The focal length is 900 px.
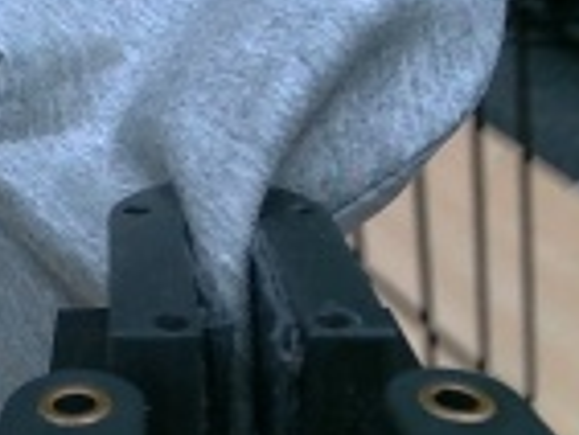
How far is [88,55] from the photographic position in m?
0.155

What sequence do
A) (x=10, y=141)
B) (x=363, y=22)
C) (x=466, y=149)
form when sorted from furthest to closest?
(x=466, y=149), (x=10, y=141), (x=363, y=22)

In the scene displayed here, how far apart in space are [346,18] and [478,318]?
33.3 centimetres

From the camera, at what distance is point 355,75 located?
0.400 ft

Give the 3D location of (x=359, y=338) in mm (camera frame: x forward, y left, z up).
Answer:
(79, -6, -10)

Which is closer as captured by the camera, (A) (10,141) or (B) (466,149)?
(A) (10,141)

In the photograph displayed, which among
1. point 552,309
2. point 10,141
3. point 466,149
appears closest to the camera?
point 10,141

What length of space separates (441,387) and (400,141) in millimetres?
54

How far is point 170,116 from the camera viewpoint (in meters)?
0.117

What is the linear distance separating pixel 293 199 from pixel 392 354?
0.110 ft

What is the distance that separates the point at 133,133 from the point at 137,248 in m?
0.043

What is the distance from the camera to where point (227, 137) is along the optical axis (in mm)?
106

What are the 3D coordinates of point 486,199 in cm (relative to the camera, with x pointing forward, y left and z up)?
(49.7, -10.1, 1.0)

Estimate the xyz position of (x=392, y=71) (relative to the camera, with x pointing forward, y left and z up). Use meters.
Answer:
(0.127, -0.014, 0.020)

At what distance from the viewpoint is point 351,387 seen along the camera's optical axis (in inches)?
3.14

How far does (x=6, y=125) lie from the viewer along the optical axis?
0.480 ft

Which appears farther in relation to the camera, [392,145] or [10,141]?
[10,141]

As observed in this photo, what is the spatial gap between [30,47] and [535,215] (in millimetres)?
385

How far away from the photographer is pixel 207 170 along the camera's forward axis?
103 mm

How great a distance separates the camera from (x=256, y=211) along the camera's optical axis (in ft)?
0.331

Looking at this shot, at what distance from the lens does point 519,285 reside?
457 mm

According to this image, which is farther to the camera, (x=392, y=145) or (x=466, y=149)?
(x=466, y=149)

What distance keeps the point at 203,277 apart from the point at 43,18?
8.4 cm
